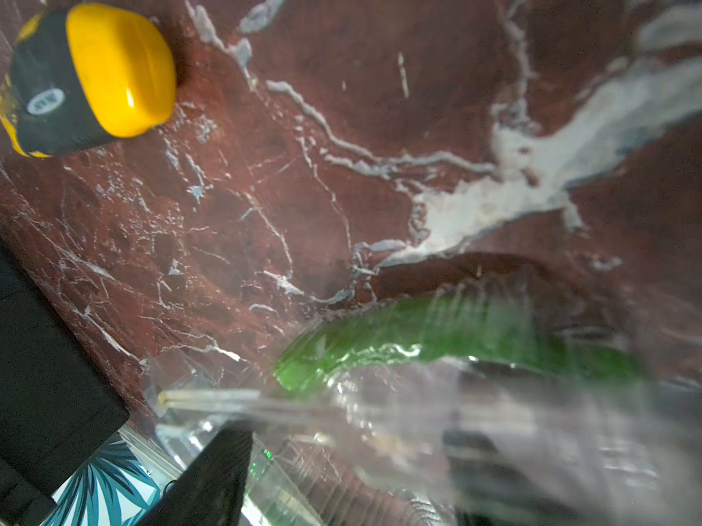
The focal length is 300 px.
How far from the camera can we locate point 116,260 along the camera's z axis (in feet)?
0.629

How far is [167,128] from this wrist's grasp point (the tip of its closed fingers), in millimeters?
120

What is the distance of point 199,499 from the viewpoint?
65mm

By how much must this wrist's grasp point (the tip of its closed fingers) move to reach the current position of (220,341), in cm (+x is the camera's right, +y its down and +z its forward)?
(-7.7, -0.5, 8.1)

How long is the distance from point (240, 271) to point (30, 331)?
374 mm

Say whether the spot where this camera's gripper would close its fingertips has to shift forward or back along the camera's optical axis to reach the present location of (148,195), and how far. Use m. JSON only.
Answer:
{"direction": "forward", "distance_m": 0.042}

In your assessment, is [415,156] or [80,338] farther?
[80,338]

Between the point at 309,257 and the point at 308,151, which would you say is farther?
the point at 309,257

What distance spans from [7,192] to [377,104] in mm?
327

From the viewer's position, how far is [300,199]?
0.098 m

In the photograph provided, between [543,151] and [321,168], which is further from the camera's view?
[321,168]

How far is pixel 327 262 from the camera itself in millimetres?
106

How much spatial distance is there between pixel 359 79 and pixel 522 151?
4.0 centimetres

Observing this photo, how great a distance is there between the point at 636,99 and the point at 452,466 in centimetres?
9.0

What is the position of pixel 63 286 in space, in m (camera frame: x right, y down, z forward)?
(-0.279, 0.021, 0.280)

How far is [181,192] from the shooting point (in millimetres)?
125

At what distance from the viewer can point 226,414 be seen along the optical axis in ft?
0.322

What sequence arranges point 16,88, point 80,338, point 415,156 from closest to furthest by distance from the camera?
point 415,156 < point 16,88 < point 80,338

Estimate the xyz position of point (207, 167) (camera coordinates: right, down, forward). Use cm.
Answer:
(-5.5, -3.4, 11.1)

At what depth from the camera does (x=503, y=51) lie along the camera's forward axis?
5.7 centimetres

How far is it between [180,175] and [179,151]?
1.0 cm

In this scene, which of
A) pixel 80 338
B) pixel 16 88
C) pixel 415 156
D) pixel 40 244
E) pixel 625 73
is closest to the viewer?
pixel 625 73

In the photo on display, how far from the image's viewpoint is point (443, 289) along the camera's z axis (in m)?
0.089

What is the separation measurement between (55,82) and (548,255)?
6.09 inches

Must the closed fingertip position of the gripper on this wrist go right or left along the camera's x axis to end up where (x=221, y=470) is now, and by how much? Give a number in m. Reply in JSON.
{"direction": "left", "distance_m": 0.031}

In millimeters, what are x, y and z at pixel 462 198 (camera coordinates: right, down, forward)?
(28, -15, 74)

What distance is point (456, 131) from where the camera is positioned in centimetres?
6.7
